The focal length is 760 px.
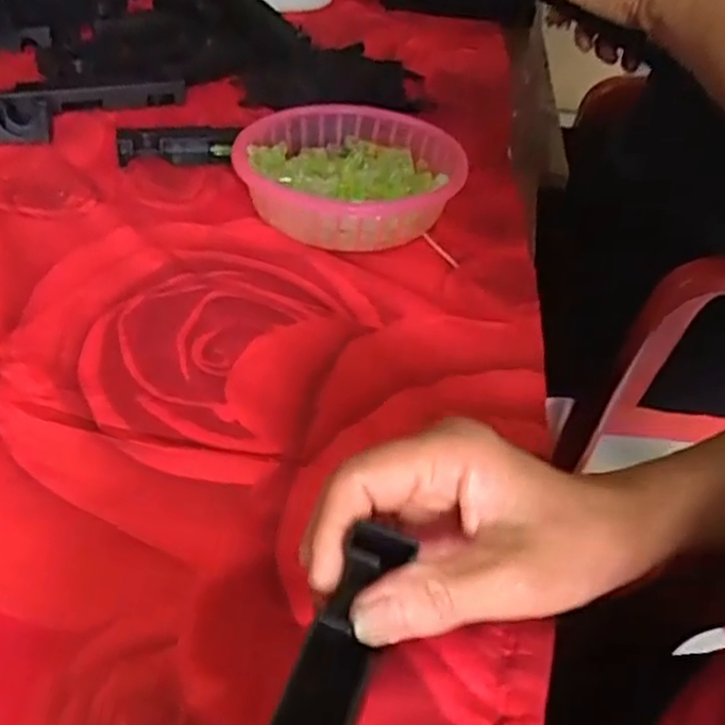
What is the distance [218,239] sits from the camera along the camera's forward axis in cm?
54.2

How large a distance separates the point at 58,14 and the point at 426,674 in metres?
0.81

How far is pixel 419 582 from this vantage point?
0.842 feet

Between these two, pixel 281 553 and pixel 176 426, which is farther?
pixel 176 426

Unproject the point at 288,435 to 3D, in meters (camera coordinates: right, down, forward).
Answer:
(-0.040, 0.039, 0.399)

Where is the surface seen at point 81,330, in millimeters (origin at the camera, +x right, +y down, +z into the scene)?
(-171, -20, 448)

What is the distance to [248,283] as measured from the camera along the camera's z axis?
0.51 m

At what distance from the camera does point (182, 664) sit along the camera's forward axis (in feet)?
0.97

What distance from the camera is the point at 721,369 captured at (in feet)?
2.21

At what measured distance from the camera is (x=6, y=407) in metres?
0.39

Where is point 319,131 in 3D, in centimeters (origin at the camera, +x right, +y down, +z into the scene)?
(-3.7, -19.3, 63.9)

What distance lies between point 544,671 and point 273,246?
0.34 metres

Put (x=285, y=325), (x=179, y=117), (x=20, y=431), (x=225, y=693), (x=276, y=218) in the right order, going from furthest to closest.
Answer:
(x=179, y=117) → (x=276, y=218) → (x=285, y=325) → (x=20, y=431) → (x=225, y=693)

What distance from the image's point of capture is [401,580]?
25.7 centimetres

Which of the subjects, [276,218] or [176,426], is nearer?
[176,426]

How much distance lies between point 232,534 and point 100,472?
0.250 ft

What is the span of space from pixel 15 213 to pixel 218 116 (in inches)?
8.83

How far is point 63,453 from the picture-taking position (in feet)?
1.22

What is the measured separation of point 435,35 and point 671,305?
1.777ft

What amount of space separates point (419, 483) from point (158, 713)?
0.13 meters

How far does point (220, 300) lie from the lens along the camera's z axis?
0.49 meters

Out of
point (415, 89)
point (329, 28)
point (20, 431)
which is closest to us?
point (20, 431)

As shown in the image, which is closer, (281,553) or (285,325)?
(281,553)
